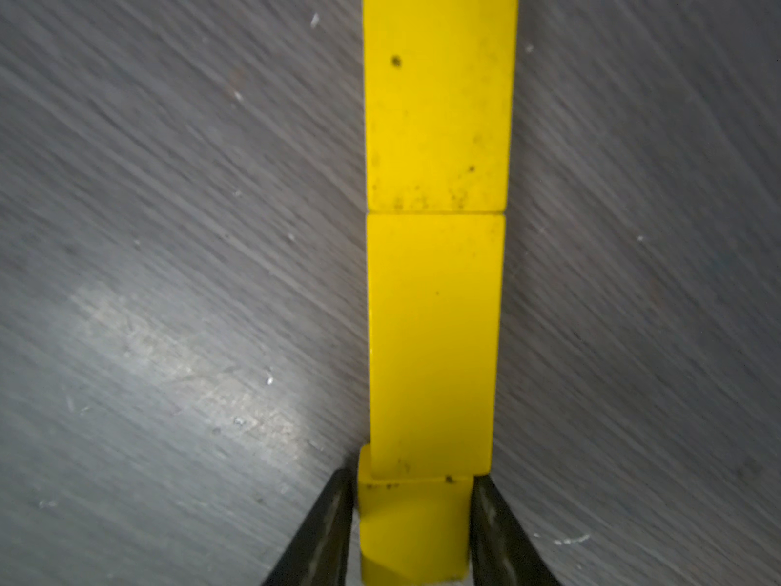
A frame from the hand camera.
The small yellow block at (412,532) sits 0.014 m from the gripper's fingertips.
